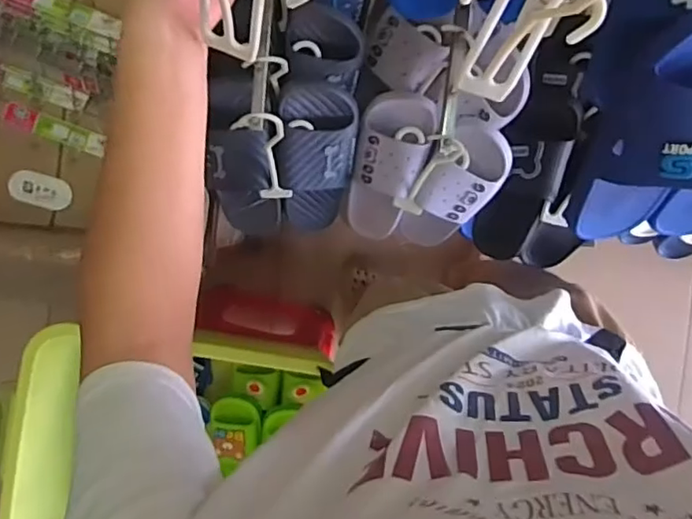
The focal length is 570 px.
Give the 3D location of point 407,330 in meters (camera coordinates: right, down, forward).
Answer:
(0.069, 0.080, 0.642)

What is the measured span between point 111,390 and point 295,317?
1216mm

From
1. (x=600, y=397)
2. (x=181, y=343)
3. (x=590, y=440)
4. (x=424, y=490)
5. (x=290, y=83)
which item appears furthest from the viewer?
(x=290, y=83)

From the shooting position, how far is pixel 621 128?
1.462ft

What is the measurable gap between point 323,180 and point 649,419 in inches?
19.68

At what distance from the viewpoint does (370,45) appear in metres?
0.75

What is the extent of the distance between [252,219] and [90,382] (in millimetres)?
472

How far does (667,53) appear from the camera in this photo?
0.40 meters

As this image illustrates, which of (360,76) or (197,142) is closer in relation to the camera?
(197,142)

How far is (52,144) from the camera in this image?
0.82 m

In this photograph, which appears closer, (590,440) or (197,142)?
(590,440)

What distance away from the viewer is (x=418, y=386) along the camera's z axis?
17.90 inches

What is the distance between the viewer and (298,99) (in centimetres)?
70.6

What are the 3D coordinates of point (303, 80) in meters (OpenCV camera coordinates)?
(-0.052, -0.220, 0.699)

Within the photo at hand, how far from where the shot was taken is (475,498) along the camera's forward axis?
32.6cm

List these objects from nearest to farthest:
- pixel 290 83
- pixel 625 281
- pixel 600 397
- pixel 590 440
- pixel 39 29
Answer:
pixel 590 440
pixel 600 397
pixel 290 83
pixel 39 29
pixel 625 281

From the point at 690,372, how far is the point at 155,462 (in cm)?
173.9

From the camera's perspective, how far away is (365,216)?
2.829ft

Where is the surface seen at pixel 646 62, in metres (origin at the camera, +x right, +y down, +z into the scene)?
(0.220, -0.144, 0.411)

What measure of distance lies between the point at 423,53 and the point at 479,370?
0.43 metres

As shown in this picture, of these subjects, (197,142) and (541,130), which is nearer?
(197,142)

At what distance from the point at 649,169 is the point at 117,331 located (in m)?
0.43

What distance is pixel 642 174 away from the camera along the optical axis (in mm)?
452
